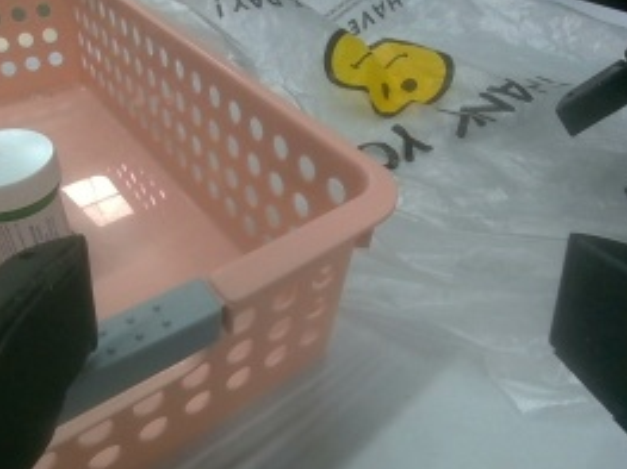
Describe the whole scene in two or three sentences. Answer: A pink plastic basket with rows of round holes and a grey handle piece sits on the left, with a white-lidded container inside it. Behind and beside it lies a crumpled, translucent plastic bag printed with black lettering and a yellow smiley face. Dark gripper parts show at the left and right edges.
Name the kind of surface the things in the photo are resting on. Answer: A pale, whitish surface
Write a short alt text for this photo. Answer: A pink perforated basket holding a white-lidded container, next to a crumpled plastic bag with a yellow smiley face.
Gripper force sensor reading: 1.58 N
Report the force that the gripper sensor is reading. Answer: The gripper force sensor reads 1.58 N.
How far are the spot at pixel (389, 184) and the small white-capped bottle at (3, 194) from each other in centimeters? Answer: 13.5 cm
Tell me the distance between the spot at pixel (477, 284) and the pink basket at (268, 163). Give it in centimeters. Answer: 11.3 cm
Estimate depth: the spot at pixel (477, 284). Give it in centimeters. Answer: 24.1 cm
Which one is closer up, the spot at pixel (96, 165) or the pink basket at (268, 163)? Answer: the pink basket at (268, 163)
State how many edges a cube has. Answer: Twelve edges
